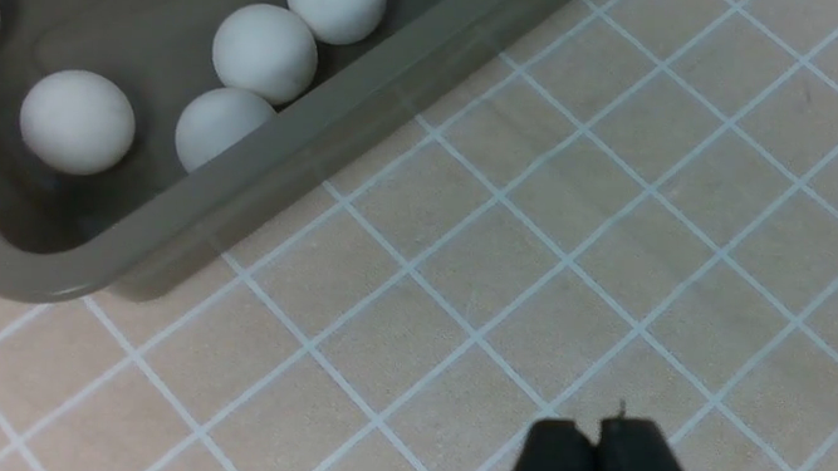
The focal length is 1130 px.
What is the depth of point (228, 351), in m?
0.415
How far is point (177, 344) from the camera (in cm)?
41.4
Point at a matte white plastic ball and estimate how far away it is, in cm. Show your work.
Position in the image: (76, 118)
Opposite edges: (41, 158), (115, 85)
Size in the image = sqrt((115 - 41)**2 + (158 - 85)**2) = 104 px
Real size ~ 3.8 cm
Depth = focal length * real size / size in the image = 1130 * 3.8 / 104 = 41.3 cm
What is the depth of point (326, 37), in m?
0.463
